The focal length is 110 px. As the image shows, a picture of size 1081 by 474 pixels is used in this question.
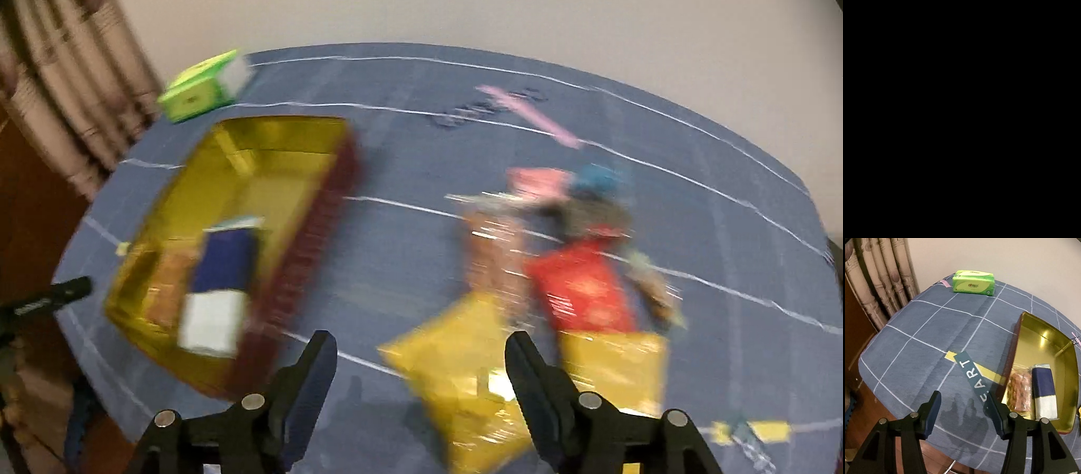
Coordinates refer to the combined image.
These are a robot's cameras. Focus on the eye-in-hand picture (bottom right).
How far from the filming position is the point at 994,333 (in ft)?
0.808

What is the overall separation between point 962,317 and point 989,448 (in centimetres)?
28.6

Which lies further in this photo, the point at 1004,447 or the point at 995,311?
the point at 995,311

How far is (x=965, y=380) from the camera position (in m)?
0.192

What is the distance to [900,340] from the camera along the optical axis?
23.9cm

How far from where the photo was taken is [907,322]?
0.269 metres

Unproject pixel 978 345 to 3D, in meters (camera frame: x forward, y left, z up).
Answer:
(0.229, -0.033, 0.022)

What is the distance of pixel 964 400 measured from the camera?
0.176 m

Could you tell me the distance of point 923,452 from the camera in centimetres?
48.5

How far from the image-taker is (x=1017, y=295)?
0.351 metres

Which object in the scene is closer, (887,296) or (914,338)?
(914,338)

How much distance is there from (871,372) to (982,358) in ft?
0.840

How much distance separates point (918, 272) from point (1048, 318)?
78.8 centimetres

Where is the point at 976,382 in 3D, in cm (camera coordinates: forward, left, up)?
(19.1, -2.3, -4.7)

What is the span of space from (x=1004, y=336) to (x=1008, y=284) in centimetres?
33.6

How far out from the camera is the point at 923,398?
17.5cm

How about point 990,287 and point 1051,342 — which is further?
point 990,287
